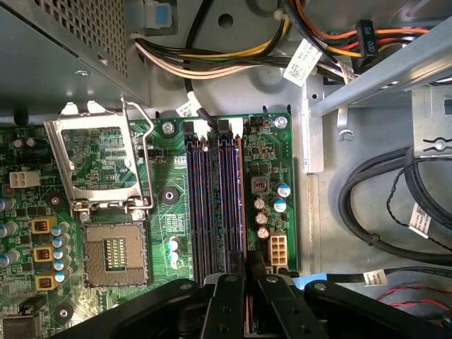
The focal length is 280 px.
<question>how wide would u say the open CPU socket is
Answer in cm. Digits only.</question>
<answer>4.1</answer>
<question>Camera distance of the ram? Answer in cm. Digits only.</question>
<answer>17.1</answer>
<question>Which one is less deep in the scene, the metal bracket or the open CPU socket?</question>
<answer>metal bracket</answer>
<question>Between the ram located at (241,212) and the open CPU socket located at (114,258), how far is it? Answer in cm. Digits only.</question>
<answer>8.9</answer>
